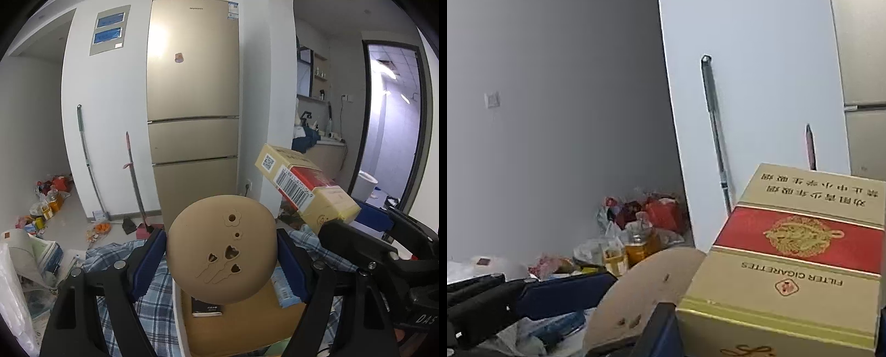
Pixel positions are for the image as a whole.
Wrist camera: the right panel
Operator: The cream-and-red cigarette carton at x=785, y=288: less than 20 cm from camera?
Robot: Yes
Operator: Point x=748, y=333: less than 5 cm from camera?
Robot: No
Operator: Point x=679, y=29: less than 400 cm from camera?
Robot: Yes
